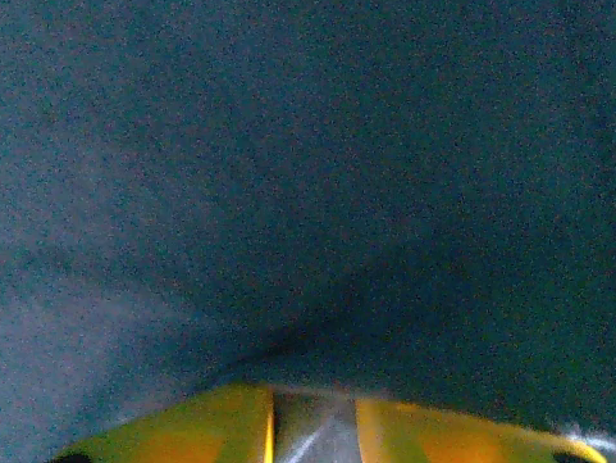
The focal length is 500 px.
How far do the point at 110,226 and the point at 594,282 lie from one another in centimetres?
8.3

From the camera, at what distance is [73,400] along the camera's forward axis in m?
0.102

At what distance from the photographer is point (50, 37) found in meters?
0.067

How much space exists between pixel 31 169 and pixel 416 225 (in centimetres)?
6.5

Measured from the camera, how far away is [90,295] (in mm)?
88

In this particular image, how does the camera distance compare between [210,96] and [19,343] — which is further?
[19,343]

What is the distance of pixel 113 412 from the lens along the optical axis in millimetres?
103

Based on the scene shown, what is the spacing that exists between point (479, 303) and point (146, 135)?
0.205 feet

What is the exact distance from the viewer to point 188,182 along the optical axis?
7.9 cm

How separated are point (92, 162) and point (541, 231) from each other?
0.246 feet

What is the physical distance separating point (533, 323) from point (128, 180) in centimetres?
7.2

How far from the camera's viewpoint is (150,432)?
0.071 metres

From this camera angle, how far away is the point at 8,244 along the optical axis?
0.086 metres

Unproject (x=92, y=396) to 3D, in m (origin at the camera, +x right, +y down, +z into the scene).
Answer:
(-0.043, 0.033, 0.101)

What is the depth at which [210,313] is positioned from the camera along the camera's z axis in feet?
0.301

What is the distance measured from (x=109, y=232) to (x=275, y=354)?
1.40 inches

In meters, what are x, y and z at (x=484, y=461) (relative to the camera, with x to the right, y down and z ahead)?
(0.023, 0.030, 0.066)

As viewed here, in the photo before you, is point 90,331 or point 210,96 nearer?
point 210,96

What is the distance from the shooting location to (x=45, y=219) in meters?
0.084

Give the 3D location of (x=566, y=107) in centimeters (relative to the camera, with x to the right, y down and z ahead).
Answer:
(4.2, -2.0, 7.9)
